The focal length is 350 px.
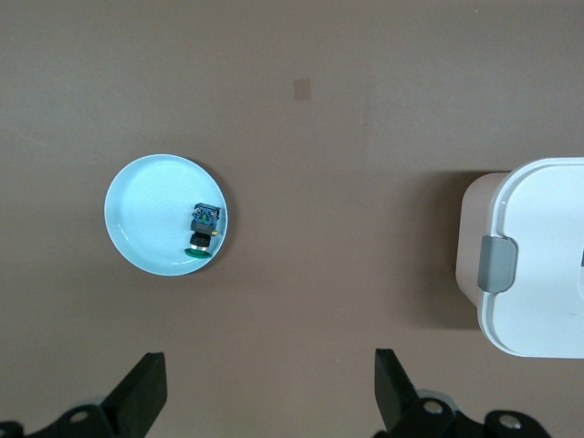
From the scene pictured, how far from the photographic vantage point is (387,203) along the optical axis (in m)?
0.54

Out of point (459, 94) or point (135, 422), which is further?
point (459, 94)

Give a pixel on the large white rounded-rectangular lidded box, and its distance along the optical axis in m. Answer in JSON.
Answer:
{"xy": [539, 255], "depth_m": 0.388}

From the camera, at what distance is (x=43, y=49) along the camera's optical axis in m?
0.51

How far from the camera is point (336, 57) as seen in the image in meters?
0.50

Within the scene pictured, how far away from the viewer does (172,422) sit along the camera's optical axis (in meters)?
0.61

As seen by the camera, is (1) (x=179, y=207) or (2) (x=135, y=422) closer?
(2) (x=135, y=422)

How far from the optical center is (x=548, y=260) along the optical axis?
1.275 ft

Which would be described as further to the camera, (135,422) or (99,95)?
(99,95)

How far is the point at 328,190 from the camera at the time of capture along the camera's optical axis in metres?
0.54

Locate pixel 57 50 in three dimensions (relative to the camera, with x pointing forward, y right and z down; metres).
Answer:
(0.505, -0.341, -0.248)

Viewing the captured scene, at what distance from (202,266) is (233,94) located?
259mm

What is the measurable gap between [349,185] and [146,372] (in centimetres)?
43.9

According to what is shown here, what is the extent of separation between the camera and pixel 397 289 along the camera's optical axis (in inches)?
22.11

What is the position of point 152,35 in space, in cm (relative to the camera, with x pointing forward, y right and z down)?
(49.9, -20.2, -26.7)

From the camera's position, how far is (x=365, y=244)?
54.9cm

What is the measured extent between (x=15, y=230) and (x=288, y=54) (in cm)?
50.2

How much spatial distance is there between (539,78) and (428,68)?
16.1cm
